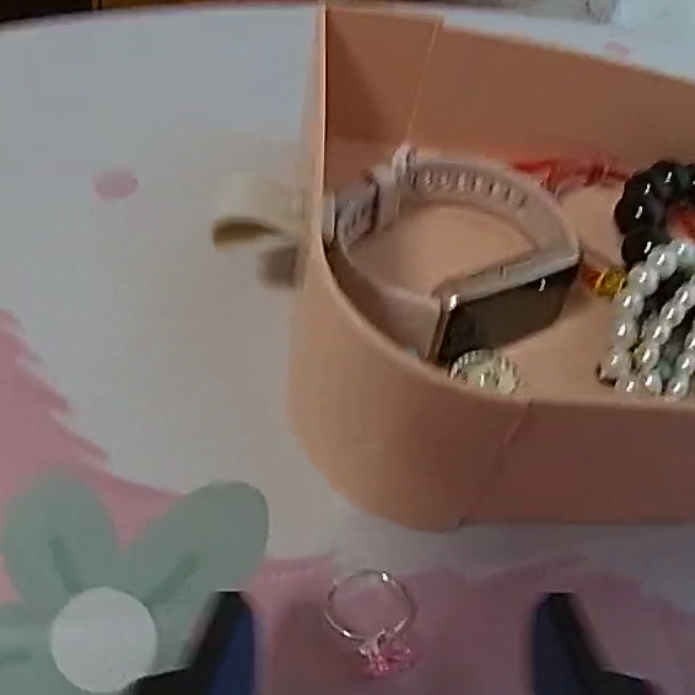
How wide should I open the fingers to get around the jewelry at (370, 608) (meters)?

0.022 m

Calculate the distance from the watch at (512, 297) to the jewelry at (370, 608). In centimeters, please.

7.7 cm

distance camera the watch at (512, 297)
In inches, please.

6.8 in

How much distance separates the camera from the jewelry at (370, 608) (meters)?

0.148 m

